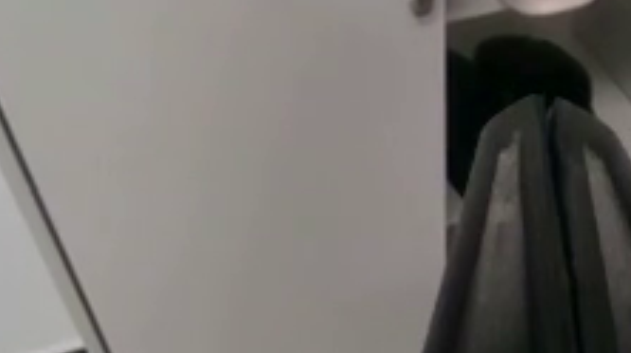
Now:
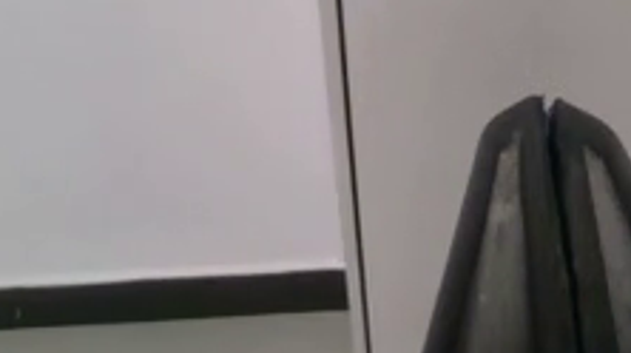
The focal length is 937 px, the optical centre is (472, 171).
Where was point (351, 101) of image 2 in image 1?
[29, 177]
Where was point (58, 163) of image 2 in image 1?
out of view
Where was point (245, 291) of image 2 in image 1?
out of view
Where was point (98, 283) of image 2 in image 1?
out of view
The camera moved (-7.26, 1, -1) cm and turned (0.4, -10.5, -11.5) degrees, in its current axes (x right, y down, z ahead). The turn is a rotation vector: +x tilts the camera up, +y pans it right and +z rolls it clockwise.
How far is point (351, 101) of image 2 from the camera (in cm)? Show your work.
Same point in image 1: (29, 177)
Lens distortion: small
Without the rotation = (29, 177) rotated by (-0.4, 10.5, 11.5) degrees = (230, 117)
Disparity in x = 230 − 351 = -121 px
Pixels from centre = 230 − 472 = -242 px
Depth = (focal length × move right − pixels from centre × move ahead) / disparity = (937 × (-7.26) − (-242) × (-1)) / (-121) = (-6802.62 − 242) / (-121) = -7044.62 / (-121) = 58.2 cm
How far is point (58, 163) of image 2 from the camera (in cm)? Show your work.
Same point in image 1: out of view, so can't triangulate
Estimated depth ≈ 100.2 cm
